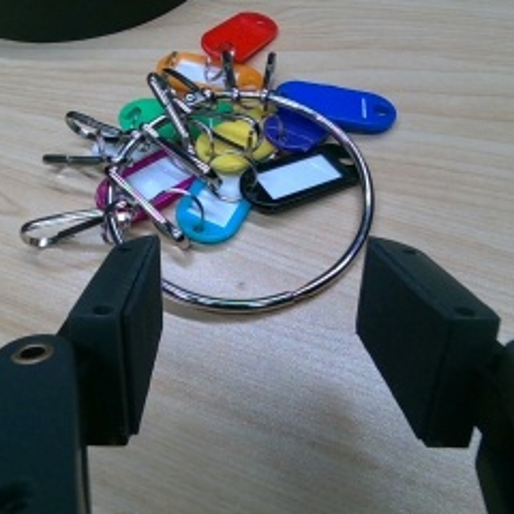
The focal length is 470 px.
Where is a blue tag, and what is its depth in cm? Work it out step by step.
Location: (358, 112)
Edge pixels: (293, 100), (394, 117)
Apparent size = sqrt((394 - 293)**2 + (117 - 100)**2) = 102 px
Physical size ~ 3.9 cm
Depth = focal length * physical size / apparent size = 470 * 3.9 / 102 = 18.0 cm
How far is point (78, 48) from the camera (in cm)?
22.5
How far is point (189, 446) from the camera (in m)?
0.12
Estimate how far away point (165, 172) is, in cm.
16.6
